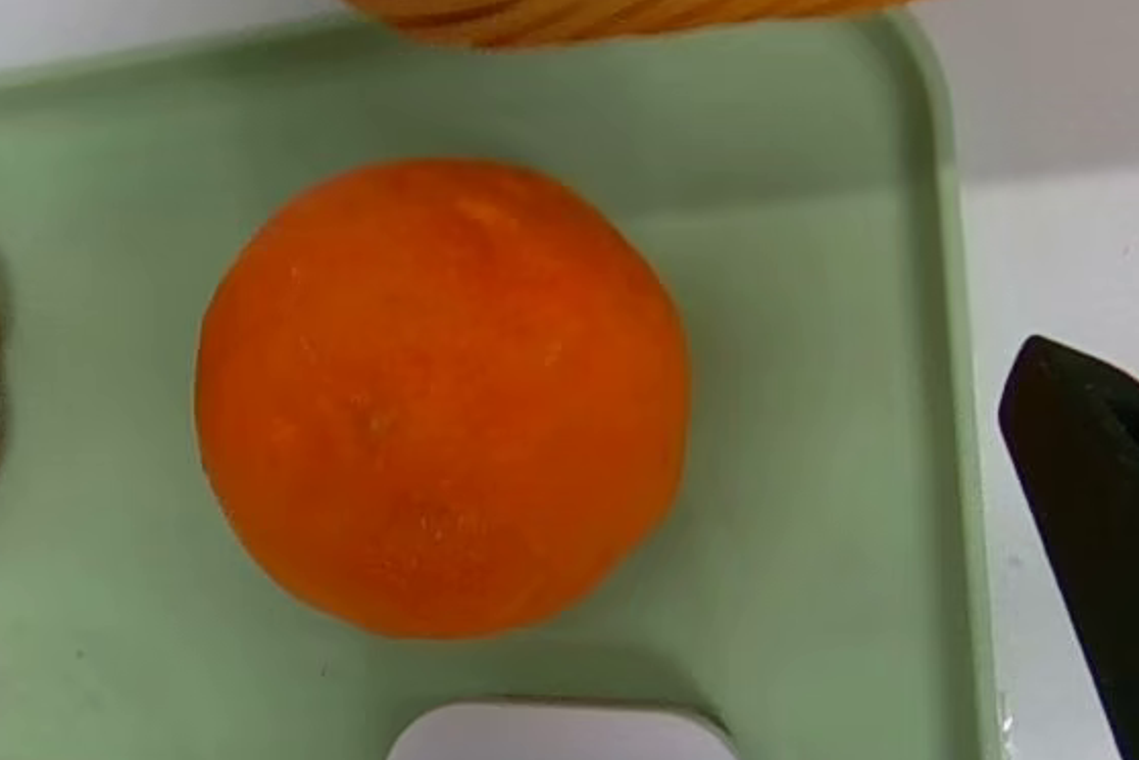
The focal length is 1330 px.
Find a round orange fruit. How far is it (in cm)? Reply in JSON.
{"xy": [441, 376], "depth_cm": 17.3}
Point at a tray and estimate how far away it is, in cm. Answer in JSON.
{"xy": [152, 699], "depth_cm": 26.9}
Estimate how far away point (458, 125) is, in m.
0.258
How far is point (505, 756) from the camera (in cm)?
21.9
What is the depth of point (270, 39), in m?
0.266
